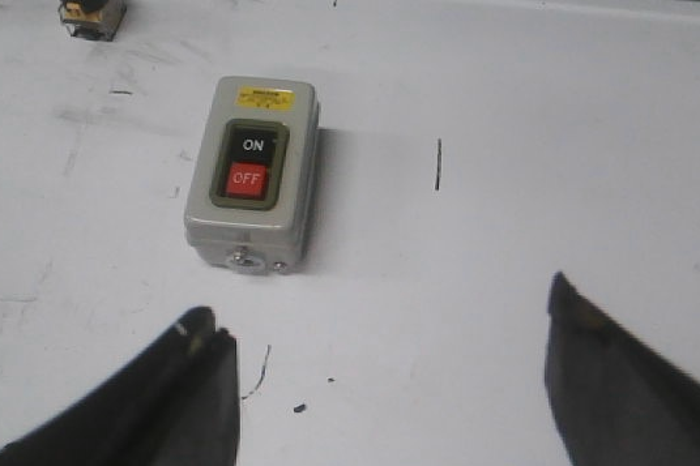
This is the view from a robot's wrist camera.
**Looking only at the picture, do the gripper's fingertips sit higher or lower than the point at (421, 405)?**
higher

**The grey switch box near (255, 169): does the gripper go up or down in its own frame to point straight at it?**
down

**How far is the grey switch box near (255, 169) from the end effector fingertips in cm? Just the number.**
21.9

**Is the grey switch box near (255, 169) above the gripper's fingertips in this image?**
yes

